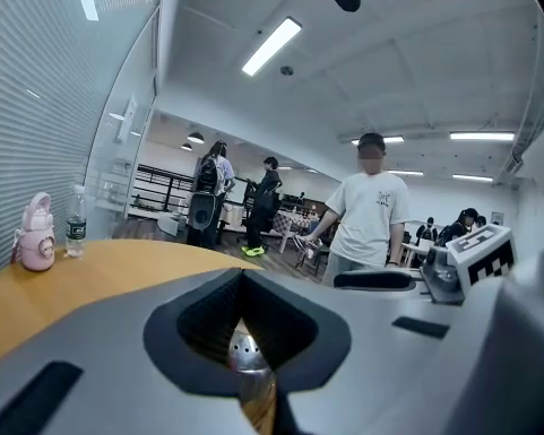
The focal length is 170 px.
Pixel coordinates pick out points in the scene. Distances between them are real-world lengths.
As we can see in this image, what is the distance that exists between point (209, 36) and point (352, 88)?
301.2 cm

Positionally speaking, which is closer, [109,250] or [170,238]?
[109,250]

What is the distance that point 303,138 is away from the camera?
4384 millimetres

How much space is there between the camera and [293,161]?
449.3cm

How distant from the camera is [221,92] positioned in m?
2.83

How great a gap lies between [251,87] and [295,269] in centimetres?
385.1

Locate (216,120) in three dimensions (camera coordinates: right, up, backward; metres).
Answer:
(-1.092, 1.977, -2.985)

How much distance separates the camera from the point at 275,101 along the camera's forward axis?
356.6 cm

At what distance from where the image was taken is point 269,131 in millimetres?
3762

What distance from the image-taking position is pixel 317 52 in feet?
7.07

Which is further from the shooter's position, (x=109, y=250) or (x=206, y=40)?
(x=206, y=40)

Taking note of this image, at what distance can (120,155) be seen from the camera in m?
1.31

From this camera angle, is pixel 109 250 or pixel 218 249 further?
pixel 218 249

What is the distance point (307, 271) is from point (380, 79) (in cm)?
379.8

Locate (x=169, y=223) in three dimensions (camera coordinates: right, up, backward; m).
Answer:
(-1.718, -0.142, -2.574)

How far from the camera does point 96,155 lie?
2.488 feet

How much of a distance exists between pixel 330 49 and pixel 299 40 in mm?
561
